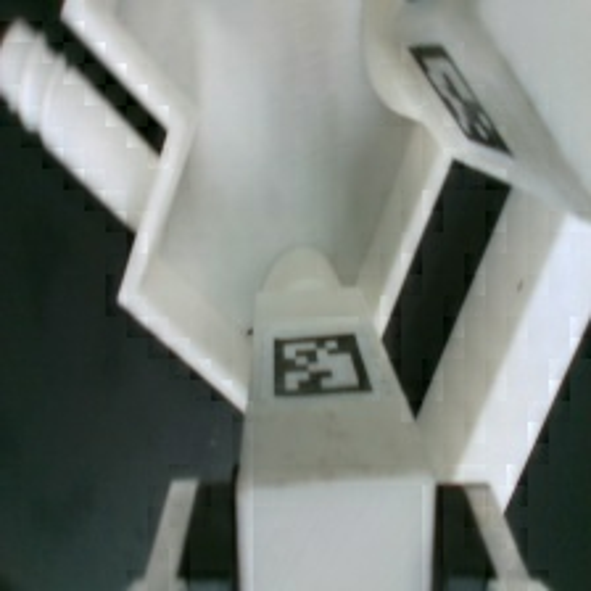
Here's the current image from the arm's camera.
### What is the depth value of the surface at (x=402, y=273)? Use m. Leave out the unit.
0.128

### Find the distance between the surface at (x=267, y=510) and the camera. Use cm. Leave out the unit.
6.4

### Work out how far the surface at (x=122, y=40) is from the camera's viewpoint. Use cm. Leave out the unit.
11.8

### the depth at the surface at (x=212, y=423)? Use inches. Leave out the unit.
6.3

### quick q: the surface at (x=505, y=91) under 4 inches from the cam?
yep

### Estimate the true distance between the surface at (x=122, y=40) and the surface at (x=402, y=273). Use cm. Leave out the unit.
9.0

